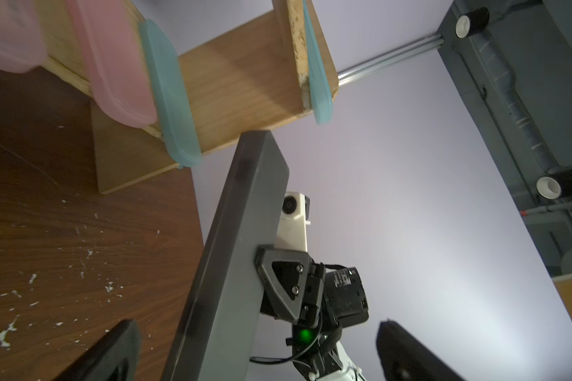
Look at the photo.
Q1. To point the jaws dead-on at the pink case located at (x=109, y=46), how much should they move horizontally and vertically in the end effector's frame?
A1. left: 6.5 inches, up: 4.5 inches

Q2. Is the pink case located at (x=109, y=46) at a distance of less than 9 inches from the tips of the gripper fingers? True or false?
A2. false

